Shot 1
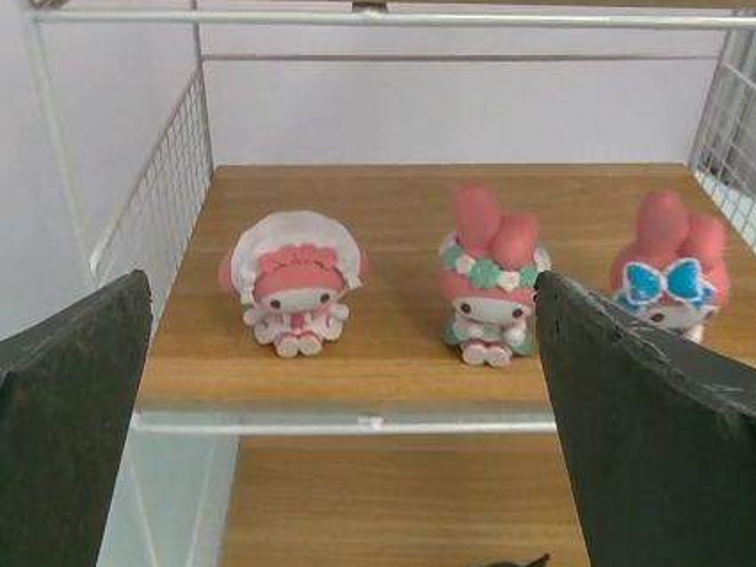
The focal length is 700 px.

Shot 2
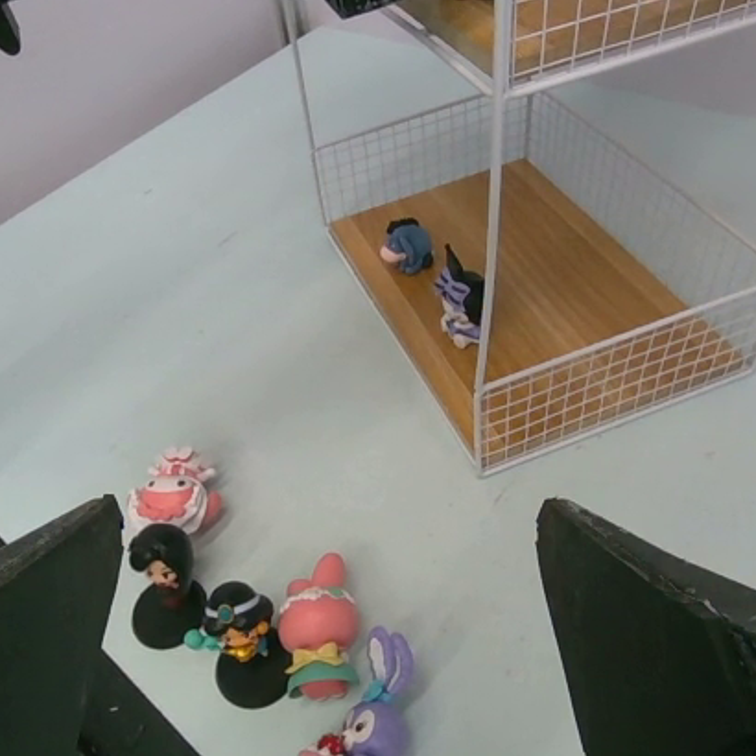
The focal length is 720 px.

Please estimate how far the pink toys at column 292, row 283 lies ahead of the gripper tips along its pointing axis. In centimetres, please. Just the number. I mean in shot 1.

6.7

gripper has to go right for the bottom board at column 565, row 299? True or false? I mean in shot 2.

true

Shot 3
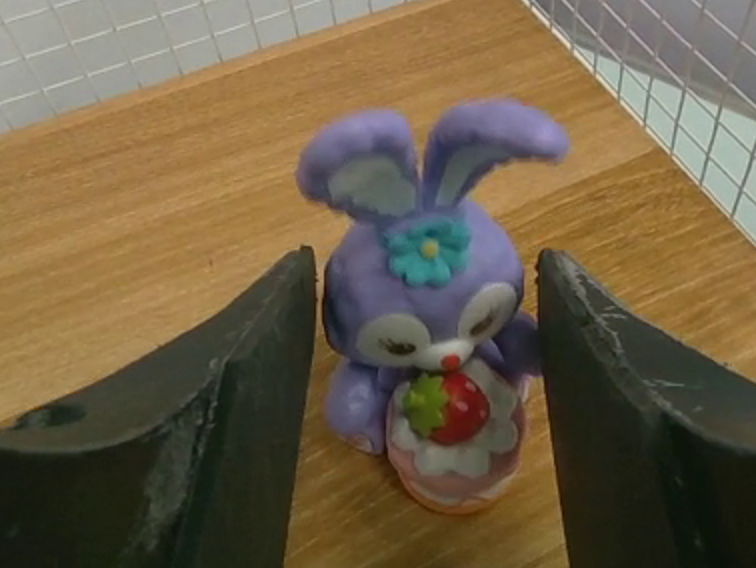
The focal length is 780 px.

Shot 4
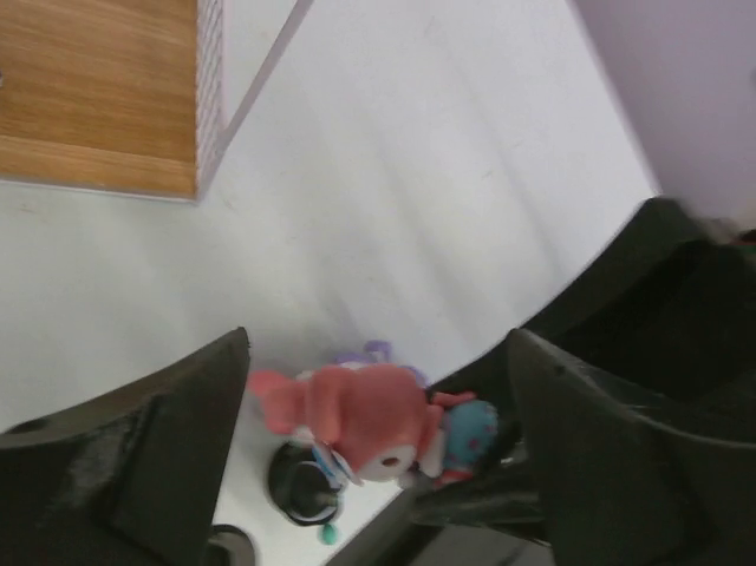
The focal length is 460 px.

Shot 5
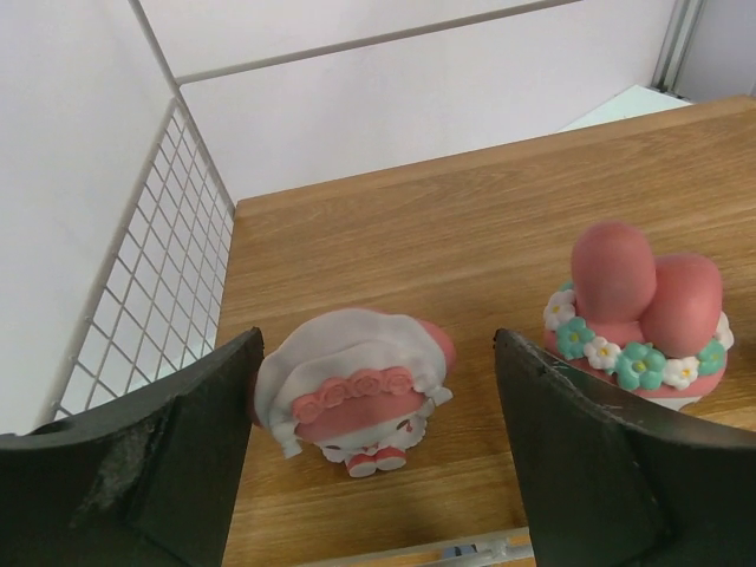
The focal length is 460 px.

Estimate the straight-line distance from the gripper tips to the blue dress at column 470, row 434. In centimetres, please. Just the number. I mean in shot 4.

4.5

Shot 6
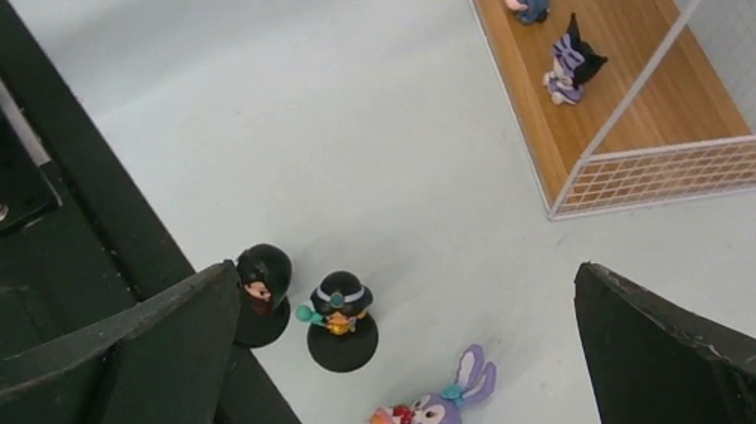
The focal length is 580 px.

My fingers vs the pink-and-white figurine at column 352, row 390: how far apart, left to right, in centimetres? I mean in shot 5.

left by 0.5

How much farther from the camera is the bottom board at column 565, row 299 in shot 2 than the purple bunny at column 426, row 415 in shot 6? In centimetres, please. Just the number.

18.5

